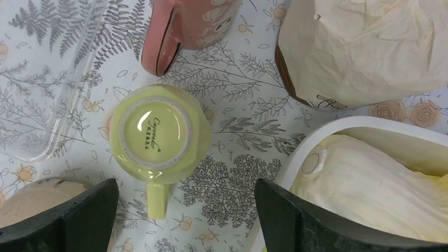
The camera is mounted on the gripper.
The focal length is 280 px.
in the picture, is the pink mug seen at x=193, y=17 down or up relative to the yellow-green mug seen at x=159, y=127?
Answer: up
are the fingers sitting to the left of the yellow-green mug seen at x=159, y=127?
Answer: no
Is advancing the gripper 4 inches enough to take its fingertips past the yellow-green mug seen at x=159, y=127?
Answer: yes
